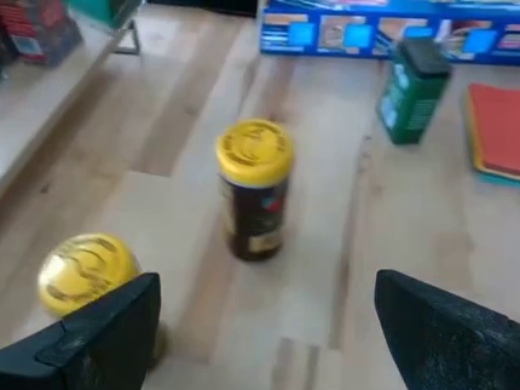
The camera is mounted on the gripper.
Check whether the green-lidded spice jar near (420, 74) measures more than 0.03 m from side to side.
Yes.
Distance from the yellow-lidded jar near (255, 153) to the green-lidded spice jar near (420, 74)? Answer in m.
Approx. 0.192 m.
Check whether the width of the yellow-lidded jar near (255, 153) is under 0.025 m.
No.
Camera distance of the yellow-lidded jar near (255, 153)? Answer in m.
Approx. 0.239 m.
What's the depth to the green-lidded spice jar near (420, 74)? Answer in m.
Approx. 0.331 m.
